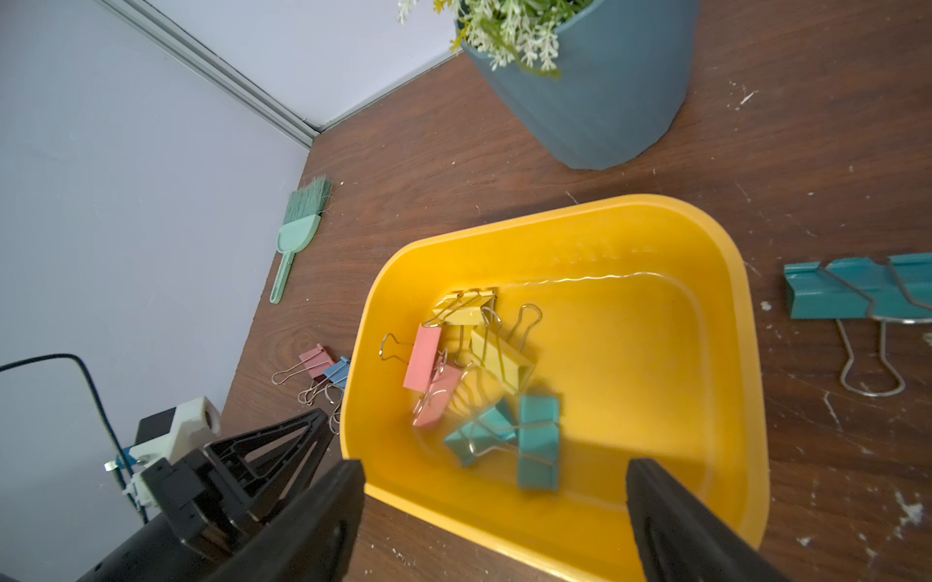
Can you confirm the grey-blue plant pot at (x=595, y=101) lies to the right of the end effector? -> Yes.
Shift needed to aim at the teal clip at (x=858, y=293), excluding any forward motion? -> Right 0.172 meters and up 0.022 meters.
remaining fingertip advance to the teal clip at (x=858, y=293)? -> 0.073 meters.
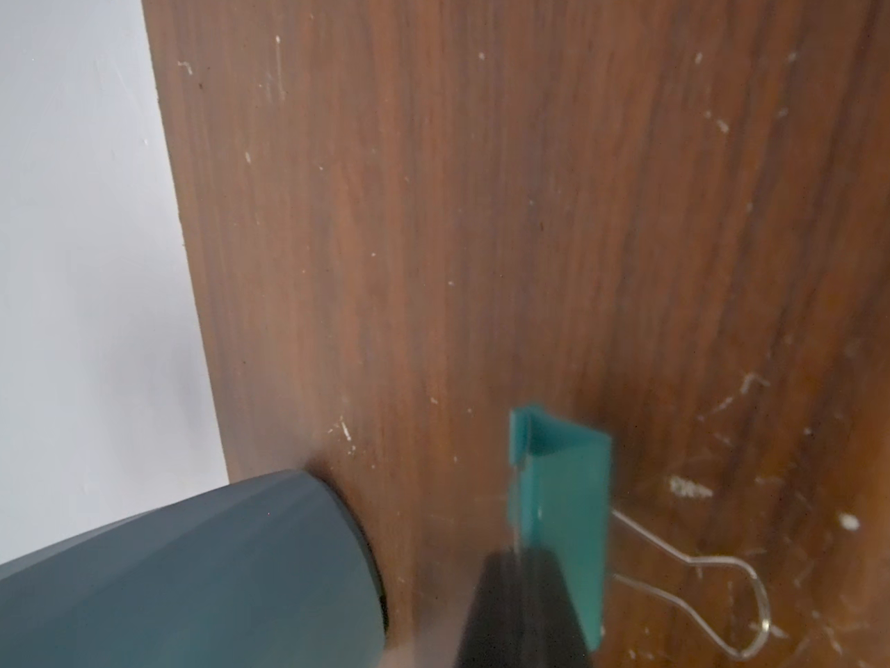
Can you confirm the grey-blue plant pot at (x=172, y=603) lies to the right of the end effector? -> No.
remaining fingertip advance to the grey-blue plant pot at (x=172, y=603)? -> 0.042 meters.
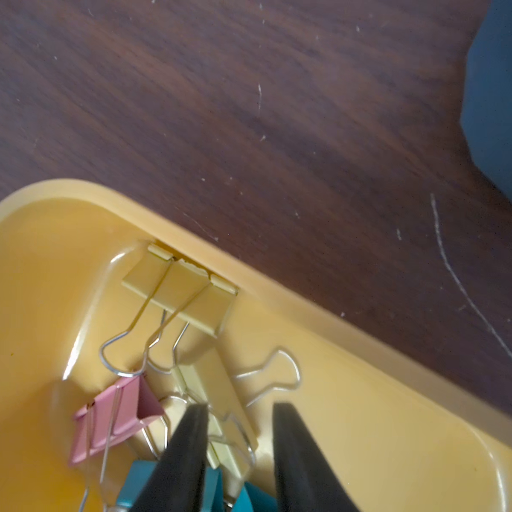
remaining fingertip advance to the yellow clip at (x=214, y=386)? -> 0.037 meters.
